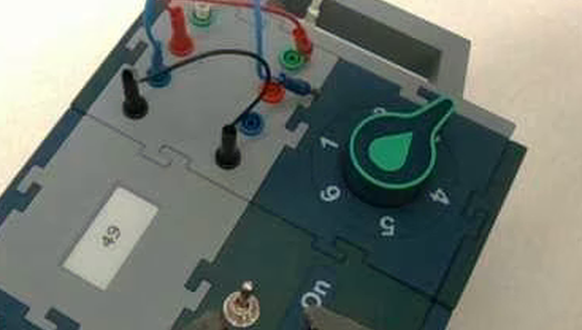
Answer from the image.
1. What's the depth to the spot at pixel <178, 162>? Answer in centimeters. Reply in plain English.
That's 34.9 cm.
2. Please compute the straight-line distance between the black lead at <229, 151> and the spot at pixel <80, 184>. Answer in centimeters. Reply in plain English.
That's roughly 7.7 cm.
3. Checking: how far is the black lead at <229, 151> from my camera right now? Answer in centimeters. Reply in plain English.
Roughly 34.4 cm from the viewpoint.
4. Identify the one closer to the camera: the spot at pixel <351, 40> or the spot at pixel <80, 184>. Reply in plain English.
It's the spot at pixel <80, 184>.
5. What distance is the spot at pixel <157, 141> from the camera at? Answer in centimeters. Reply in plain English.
Depth: 35.3 cm.
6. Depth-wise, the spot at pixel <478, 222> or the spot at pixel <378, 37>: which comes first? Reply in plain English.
The spot at pixel <478, 222> is nearer the lens.
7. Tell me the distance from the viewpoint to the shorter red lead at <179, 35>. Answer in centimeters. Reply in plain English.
It's about 37.4 cm away.
